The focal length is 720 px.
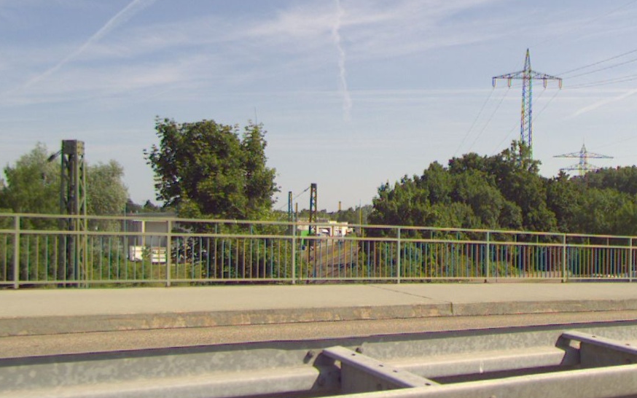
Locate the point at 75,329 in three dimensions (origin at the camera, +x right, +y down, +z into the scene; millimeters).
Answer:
(-3133, 1624, 9472)

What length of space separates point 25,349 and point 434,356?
4.39m

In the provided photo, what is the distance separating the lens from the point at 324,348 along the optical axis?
7.97 meters

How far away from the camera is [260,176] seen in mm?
18087

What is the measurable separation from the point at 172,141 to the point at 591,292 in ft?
36.3

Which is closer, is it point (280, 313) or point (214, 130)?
point (280, 313)

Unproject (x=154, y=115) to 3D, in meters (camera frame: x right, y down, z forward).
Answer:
(-4.24, -2.06, 19.07)

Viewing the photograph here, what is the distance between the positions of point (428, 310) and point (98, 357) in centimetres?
630

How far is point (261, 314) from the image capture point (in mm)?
10837

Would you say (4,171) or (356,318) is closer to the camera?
(356,318)

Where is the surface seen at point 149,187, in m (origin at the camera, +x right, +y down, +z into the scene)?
(-4.14, -0.26, 18.09)

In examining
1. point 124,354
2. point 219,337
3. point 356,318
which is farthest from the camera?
point 356,318

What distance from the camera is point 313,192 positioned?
48078 millimetres

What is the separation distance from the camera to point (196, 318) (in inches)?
408

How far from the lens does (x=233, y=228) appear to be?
17.1 m

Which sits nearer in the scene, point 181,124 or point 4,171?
point 181,124

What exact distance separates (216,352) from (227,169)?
10650 mm

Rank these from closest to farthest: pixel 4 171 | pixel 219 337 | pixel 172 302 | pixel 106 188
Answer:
1. pixel 219 337
2. pixel 172 302
3. pixel 4 171
4. pixel 106 188

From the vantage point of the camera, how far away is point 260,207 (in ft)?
63.1

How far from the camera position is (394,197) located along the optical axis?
55.4 metres

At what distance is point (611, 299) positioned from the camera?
14.4 meters

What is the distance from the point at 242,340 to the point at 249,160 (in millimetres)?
11785

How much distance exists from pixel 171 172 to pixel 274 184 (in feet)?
9.27
